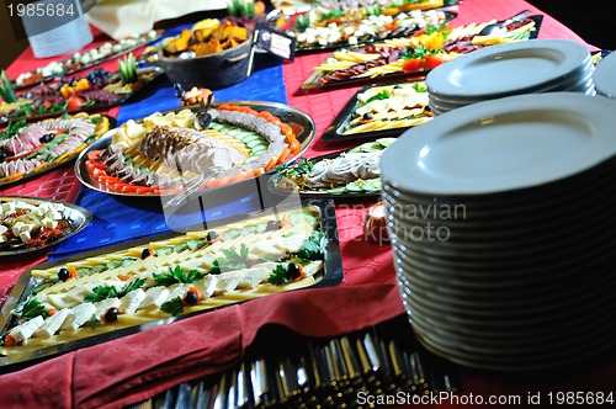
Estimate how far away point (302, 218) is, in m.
1.51
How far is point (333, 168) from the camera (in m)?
1.66
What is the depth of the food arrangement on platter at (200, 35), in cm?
277.3
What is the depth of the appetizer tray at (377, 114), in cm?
202.5
